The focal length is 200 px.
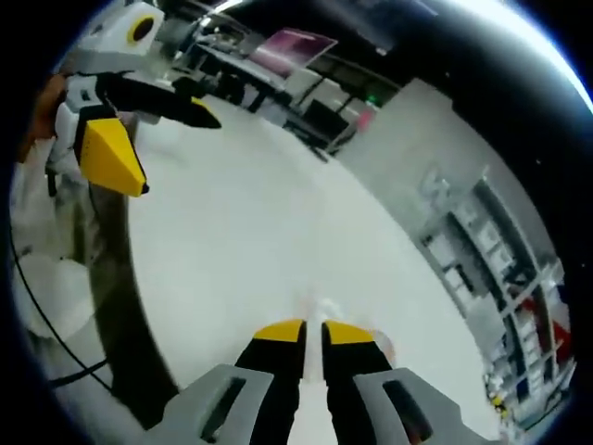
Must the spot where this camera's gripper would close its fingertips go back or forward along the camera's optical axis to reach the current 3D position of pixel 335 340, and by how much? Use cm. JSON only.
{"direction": "back", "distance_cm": 4.6}

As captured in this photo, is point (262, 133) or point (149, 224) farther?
point (262, 133)

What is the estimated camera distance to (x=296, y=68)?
453mm

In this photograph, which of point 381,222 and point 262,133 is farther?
point 381,222

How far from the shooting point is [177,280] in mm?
101

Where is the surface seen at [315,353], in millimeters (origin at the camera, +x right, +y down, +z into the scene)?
(5, 97, 134)

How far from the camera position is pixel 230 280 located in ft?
0.43

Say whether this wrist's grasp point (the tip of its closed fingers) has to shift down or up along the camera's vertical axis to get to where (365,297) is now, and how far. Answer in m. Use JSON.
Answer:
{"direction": "down", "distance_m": 0.034}

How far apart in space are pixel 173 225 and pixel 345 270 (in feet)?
0.70

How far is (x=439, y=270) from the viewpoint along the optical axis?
1999 millimetres

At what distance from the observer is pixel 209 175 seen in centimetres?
19.8

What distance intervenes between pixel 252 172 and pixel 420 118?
119.96 inches

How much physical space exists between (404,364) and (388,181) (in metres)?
2.77

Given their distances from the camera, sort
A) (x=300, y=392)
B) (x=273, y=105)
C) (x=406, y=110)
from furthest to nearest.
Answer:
1. (x=406, y=110)
2. (x=273, y=105)
3. (x=300, y=392)

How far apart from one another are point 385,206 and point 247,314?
9.329ft

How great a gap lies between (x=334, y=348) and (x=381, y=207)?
0.98m

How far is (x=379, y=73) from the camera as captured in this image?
105.77 inches

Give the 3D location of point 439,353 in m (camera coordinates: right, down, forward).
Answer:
(0.278, 0.262, 0.289)

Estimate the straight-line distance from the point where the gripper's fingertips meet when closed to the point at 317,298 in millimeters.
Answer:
58

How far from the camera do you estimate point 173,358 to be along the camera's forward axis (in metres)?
0.07

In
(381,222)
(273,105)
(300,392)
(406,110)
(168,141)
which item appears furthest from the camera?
(406,110)

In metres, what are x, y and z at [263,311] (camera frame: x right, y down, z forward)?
(-0.033, 0.059, 0.133)

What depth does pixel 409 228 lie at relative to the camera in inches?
100.81

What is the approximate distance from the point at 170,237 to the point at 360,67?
14.584 feet

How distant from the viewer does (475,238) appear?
1562 mm

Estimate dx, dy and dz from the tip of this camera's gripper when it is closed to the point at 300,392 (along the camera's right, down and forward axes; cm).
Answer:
(-1.7, 5.4, -2.8)

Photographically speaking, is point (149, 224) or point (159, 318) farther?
point (149, 224)
